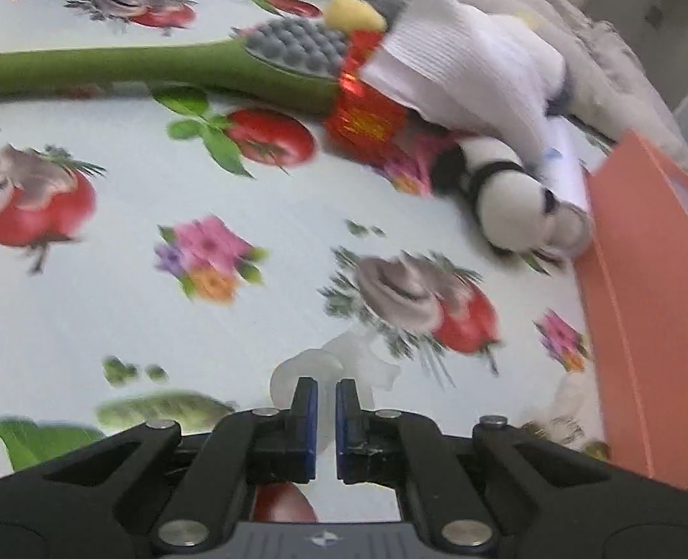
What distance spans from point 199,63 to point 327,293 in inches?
7.48

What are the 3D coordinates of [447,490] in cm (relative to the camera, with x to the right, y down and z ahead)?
(1.7, 3.4, 7.2)

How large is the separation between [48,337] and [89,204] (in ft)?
0.27

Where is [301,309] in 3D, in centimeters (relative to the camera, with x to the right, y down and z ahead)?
(-2.1, 1.5, 24.5)

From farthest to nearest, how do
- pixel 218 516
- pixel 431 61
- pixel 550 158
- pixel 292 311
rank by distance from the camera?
pixel 550 158 > pixel 431 61 > pixel 292 311 > pixel 218 516

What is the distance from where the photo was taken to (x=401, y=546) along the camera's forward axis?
0.189 feet

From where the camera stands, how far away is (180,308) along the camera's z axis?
8.40 inches

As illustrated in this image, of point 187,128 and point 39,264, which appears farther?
point 187,128

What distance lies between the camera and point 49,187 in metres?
0.22

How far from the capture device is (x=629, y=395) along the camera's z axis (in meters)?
0.28

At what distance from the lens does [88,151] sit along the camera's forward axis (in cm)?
24.6

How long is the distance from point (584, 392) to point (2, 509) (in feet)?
1.11

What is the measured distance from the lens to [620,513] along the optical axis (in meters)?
0.06

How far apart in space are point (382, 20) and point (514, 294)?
0.25 meters

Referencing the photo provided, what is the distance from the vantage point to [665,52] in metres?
1.65

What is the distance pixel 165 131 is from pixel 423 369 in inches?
8.47

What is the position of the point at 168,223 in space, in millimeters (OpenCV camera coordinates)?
(-92, -30, 240)

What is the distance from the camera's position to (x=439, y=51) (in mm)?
309

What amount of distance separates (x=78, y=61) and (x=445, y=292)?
0.28m

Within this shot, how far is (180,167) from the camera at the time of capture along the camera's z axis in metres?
0.27

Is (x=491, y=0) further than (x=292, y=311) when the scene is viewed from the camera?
Yes

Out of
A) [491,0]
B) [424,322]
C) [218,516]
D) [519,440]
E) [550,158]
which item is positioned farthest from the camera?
[491,0]

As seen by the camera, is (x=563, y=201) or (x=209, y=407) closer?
(x=209, y=407)
